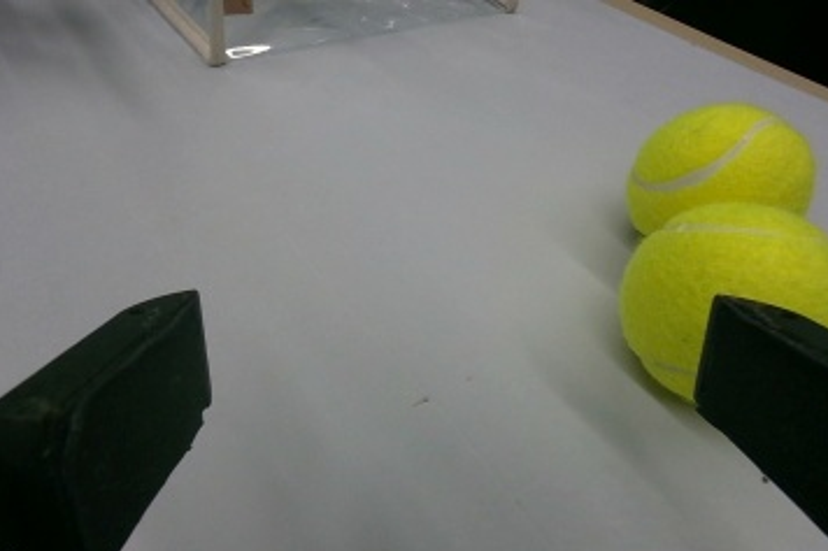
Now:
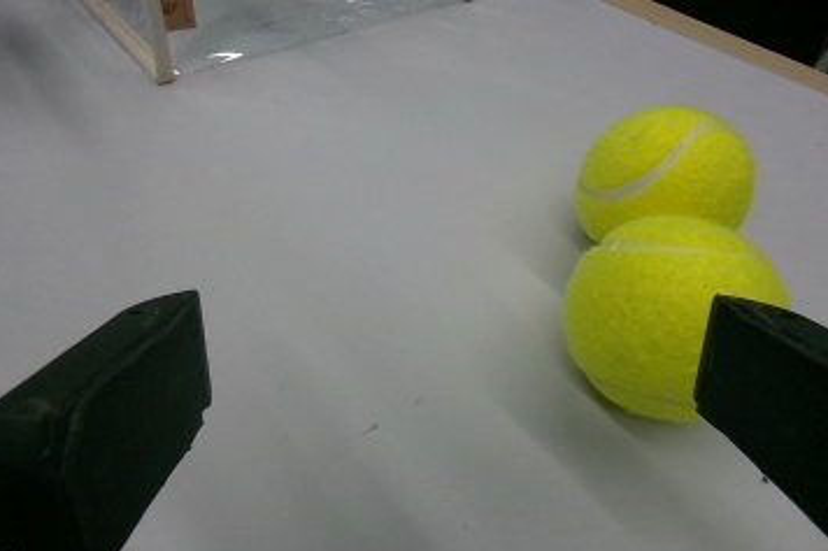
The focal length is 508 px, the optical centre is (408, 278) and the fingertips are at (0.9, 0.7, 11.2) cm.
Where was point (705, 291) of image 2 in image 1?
[782, 271]
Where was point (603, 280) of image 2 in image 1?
[670, 259]
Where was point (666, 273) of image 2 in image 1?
[739, 252]
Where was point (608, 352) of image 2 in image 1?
[674, 331]
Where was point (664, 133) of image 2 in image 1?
[726, 127]
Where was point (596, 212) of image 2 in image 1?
[651, 205]
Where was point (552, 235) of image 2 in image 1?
[600, 232]
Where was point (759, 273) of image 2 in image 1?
out of view
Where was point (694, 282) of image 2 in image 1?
[769, 261]
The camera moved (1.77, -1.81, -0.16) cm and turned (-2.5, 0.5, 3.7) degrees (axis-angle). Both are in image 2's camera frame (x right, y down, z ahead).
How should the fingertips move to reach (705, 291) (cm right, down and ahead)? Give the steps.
In image 1: (782, 271)
Lens distortion: small
Corrected for the turn = (782, 271) rotated by (2.5, -0.5, -3.7) degrees = (774, 225)
Parallax in x = 774 - 705 = 69 px
Pixels from centre = 774 - 408 = 366 px
Depth = (focal length · move right - pixels from centre · move ahead) / parallax = (508 · 1.77 - 366 · (-0.16)) / 69 = (899.16 - (-58.56)) / 69 = 957.72 / 69 = 13.9 cm
Right of the camera = (x - centre x) · depth / focal length = (705 - 408) · 13.9 / 508 = 8.1 cm
Down from the camera = (y - centre y) · depth / focal length = (291 - 278) · 13.9 / 508 = 0.4 cm
Offset = (right, down, depth) - fingertips = (8.1, 0.4, 13.9) - (0.9, 0.7, 11.2) = (7.2, -0.3, 2.7) cm
Between the fingers? no
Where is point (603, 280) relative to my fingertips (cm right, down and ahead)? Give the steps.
In image 1: (670, 259)
Lens distortion: small
Corrected for the turn = (670, 259) rotated by (2.5, -0.5, -3.7) degrees = (663, 220)
Parallax in x = 663 - 603 = 60 px
Pixels from centre = 663 - 408 = 255 px
Depth = (focal length · move right - pixels from centre · move ahead) / parallax = (508 · 1.77 - 255 · (-0.16)) / 60 = (899.16 - (-40.8)) / 60 = 939.96 / 60 = 15.7 cm
Right of the camera = (x - centre x) · depth / focal length = (603 - 408) · 15.7 / 508 = 6.0 cm
Down from the camera = (y - centre y) · depth / focal length = (280 - 278) · 15.7 / 508 = 0.1 cm
Offset = (right, down, depth) - fingertips = (6.0, 0.1, 15.7) - (0.9, 0.7, 11.2) = (5.1, -0.6, 4.5) cm
Between the fingers? no
